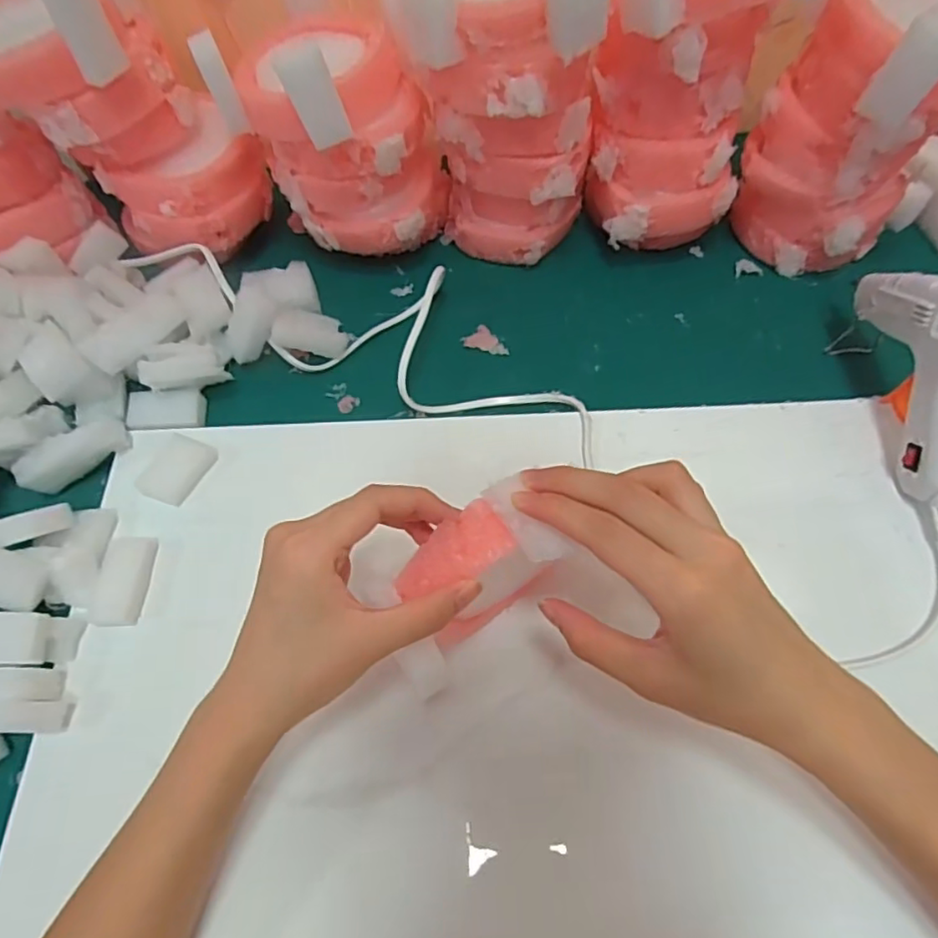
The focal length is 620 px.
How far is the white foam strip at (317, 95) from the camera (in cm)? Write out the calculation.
Edges: (290, 45), (337, 145)
Real span ≈ 6.3 cm
Apparent span = sqrt((337 - 290)^2 + (145 - 45)^2) = 110 px
Depth = focal length * real span / apparent span = 620 * 6.3 / 110 = 35.5 cm
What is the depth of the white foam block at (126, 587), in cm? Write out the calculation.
Edges: (134, 537), (110, 626)
Real span ≈ 5.2 cm
Apparent span = sqrt((134 - 110)^2 + (626 - 537)^2) = 92 px
Depth = focal length * real span / apparent span = 620 * 5.2 / 92 = 35.0 cm
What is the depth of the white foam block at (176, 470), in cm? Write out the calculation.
Edges: (199, 441), (153, 499)
Real span ≈ 4.6 cm
Apparent span = sqrt((199 - 153)^2 + (499 - 441)^2) = 74 px
Depth = focal length * real span / apparent span = 620 * 4.6 / 74 = 38.5 cm
